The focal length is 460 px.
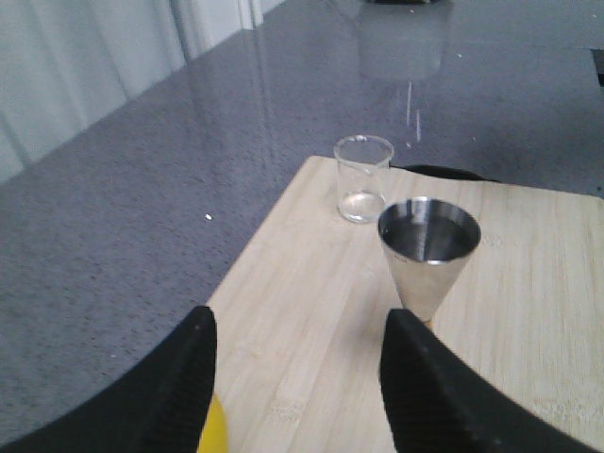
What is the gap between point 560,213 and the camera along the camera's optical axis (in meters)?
0.40

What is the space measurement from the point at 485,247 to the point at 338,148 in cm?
14.2

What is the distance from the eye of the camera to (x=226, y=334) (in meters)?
0.32

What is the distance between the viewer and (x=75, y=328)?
35.4 centimetres

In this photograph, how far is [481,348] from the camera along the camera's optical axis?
298 millimetres

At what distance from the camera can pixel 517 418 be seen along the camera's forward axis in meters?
0.07

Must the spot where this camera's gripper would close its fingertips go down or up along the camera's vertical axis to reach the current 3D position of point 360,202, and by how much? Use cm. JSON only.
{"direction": "up", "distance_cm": 3.8}

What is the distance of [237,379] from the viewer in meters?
0.29

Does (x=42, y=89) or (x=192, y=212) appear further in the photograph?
(x=42, y=89)

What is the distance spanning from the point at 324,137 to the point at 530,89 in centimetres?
30.8

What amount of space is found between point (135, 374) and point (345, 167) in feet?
1.03

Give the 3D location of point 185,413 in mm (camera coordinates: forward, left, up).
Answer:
(77, 19, -34)

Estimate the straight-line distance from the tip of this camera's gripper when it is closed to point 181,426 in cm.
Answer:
4.6

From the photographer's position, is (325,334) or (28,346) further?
(28,346)

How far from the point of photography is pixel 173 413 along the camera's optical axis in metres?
0.07

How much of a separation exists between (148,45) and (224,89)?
0.14 m

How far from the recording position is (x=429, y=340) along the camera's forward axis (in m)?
0.09

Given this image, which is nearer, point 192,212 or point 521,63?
point 192,212

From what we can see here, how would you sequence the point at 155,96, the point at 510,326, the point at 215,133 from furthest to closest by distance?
the point at 155,96, the point at 215,133, the point at 510,326

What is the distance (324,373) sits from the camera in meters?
0.29

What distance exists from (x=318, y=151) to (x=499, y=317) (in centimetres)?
29.3

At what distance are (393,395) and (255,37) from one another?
0.89m

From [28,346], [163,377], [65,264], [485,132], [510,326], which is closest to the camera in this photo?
[163,377]

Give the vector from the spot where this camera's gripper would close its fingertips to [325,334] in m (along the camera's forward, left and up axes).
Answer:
(0.197, -0.015, -0.052)

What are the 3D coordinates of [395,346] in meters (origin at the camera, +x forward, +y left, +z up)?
(0.095, -0.019, -0.028)

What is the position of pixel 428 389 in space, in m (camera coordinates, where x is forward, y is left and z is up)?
(0.077, -0.021, -0.030)

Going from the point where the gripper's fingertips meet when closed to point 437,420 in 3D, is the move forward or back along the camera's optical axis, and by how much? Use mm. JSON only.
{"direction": "back", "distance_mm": 44}
